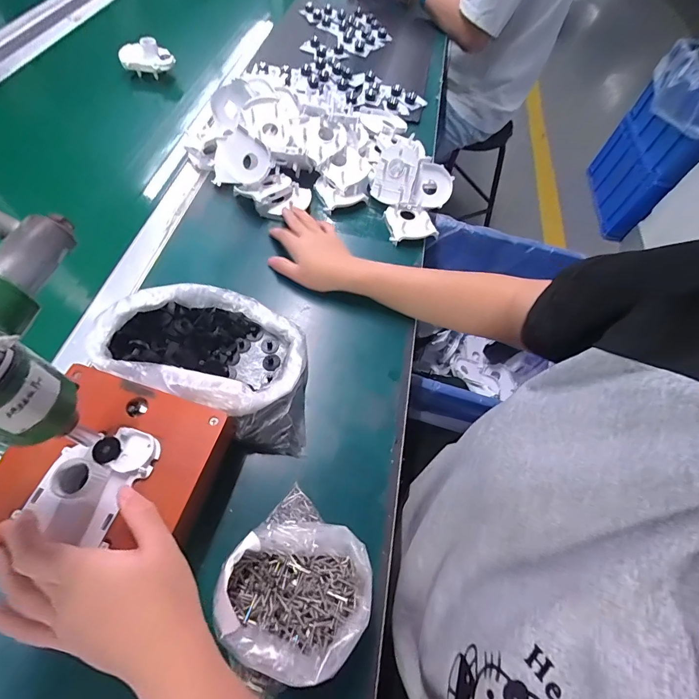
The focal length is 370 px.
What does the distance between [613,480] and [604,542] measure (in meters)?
0.035

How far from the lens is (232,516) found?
0.346 m

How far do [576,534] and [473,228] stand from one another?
0.680 meters

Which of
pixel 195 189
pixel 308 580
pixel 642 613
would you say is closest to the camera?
pixel 642 613

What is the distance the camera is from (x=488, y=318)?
0.445 m

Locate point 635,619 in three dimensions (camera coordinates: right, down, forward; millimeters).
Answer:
(138, 130, 188)

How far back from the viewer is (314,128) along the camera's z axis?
1.793 ft

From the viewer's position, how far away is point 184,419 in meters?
0.319

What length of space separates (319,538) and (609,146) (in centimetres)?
179.0

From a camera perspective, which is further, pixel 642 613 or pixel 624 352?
pixel 624 352

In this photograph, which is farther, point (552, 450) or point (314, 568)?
point (314, 568)

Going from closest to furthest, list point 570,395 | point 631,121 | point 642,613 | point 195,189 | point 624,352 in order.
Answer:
point 642,613 < point 624,352 < point 570,395 < point 195,189 < point 631,121

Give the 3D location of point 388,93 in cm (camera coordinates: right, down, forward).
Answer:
(7.5, -49.6, 69.5)

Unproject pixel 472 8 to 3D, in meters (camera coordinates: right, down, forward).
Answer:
(0.271, -0.757, 0.791)

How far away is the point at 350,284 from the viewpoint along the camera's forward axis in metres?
0.463

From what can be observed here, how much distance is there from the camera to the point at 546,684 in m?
0.202

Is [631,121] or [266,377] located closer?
[266,377]

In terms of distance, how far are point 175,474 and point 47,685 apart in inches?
7.30

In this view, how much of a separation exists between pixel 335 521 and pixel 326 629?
84 mm

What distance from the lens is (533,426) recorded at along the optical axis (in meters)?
0.257

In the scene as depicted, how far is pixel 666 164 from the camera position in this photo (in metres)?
1.187

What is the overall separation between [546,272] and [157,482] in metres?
0.809

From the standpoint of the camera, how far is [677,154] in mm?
1156
